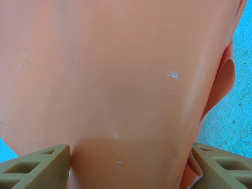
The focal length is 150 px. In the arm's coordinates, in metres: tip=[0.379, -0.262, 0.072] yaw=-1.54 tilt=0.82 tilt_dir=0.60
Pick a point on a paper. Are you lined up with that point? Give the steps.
Paper: at (118, 79)
Going straight down, the gripper lands at: (125, 149)
Offset right in the image ≈ 0.007 m, after correcting for the viewing angle (in raw pixels, the point is left of the landing spot)
Offset up in the image ≈ 0.039 m
Image right, in the arm's axes = (cos(yaw), sin(yaw)) = (cos(-1.54), sin(-1.54)) = (0.031, -1.000)
Image up, in the arm's axes = (-sin(yaw), cos(yaw)) = (1.000, 0.031)
Move = offset right × image right + offset up × image up = 0.007 × (0.031, -1.000) + 0.039 × (1.000, 0.031) = (0.039, -0.006) m
New position = tip + move = (0.379, -0.262) + (0.039, -0.006) = (0.418, -0.268) m
Length of the move = √(0.039² + (-0.006)²) = 0.039 m
Lined up (within 0.02 m)? 0.039 ≥ 0.02, so no
